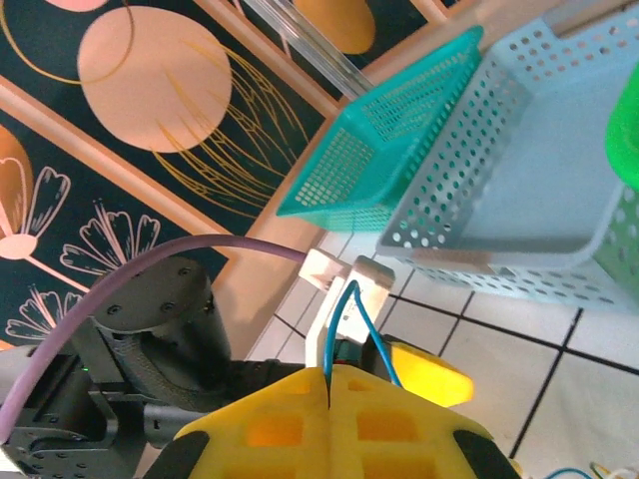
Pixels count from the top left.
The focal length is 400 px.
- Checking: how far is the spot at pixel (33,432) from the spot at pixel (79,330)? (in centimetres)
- about 7.5 centimetres
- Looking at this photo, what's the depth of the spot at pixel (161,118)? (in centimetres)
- about 69.9 centimetres
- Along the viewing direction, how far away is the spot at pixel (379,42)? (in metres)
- about 0.700 metres
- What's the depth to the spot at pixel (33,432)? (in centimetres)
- about 21.3 centimetres
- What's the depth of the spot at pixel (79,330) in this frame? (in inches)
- about 7.5 inches
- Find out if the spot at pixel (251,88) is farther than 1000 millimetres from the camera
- no
